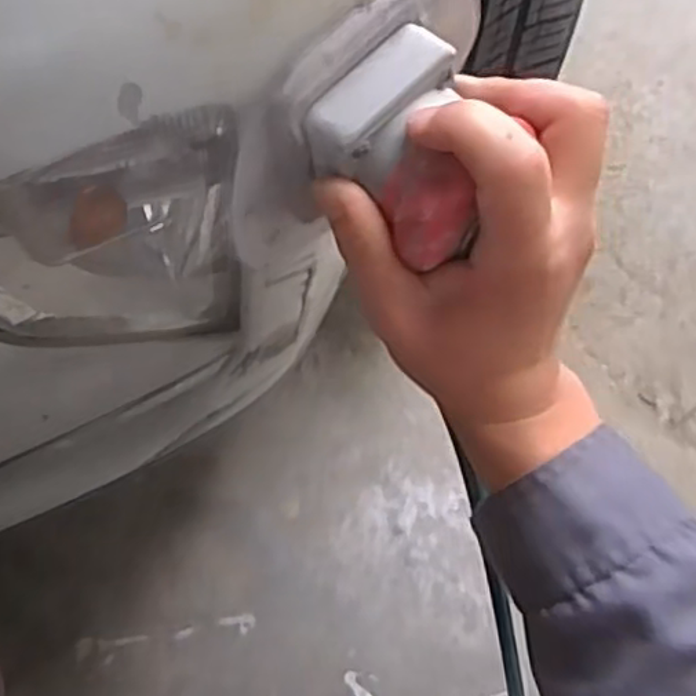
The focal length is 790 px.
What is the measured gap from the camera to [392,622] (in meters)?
0.899

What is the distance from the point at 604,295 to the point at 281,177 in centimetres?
89.7

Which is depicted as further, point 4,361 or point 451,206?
point 4,361

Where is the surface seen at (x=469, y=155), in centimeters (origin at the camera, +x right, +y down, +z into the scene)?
(3.7, -6.5, 27.5)

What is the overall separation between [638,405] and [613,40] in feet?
2.313

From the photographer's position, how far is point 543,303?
0.310 m

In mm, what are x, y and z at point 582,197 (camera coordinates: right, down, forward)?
(79, -55, 304)

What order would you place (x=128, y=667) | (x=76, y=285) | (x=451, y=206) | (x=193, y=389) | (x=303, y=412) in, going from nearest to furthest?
(x=451, y=206) < (x=76, y=285) < (x=193, y=389) < (x=128, y=667) < (x=303, y=412)

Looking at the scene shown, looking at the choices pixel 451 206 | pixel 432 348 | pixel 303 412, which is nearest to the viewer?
pixel 451 206

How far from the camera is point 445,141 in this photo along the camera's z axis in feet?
0.910

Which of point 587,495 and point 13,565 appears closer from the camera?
point 587,495

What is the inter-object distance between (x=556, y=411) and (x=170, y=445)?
1.045ft

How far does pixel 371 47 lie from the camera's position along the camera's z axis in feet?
0.978

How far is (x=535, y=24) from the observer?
702 mm

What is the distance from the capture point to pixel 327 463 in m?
0.937

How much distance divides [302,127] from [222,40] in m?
0.050

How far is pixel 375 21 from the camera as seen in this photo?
0.295 meters

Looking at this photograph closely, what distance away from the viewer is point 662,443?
1.079 meters

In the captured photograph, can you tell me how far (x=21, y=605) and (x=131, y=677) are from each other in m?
0.142

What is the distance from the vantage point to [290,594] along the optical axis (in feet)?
2.910

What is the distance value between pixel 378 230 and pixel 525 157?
5.9cm

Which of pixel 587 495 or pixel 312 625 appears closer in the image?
pixel 587 495

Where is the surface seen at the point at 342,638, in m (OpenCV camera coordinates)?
(-0.015, 0.310, 0.885)
